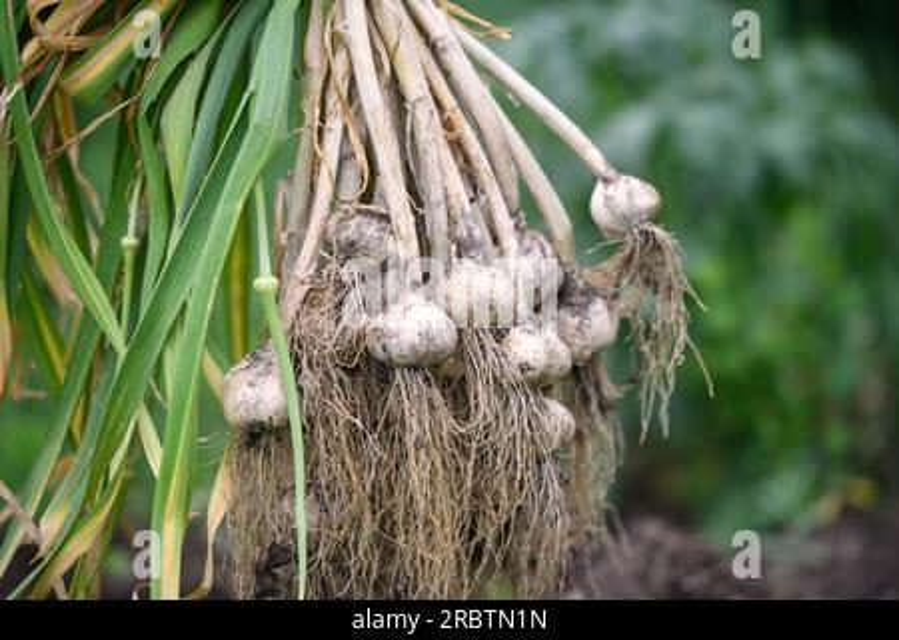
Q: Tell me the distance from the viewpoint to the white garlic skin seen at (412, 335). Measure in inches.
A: The camera is 42.0 inches from the white garlic skin seen at (412, 335).
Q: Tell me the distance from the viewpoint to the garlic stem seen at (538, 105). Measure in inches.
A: The camera is 47.2 inches from the garlic stem seen at (538, 105).
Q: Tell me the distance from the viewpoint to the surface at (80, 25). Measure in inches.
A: The camera is 45.9 inches from the surface at (80, 25).
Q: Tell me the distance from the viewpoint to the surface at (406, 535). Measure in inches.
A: The camera is 44.4 inches from the surface at (406, 535).
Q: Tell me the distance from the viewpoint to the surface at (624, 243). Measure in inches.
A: The camera is 47.9 inches from the surface at (624, 243).
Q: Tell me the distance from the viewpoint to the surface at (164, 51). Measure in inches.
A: The camera is 45.8 inches from the surface at (164, 51).
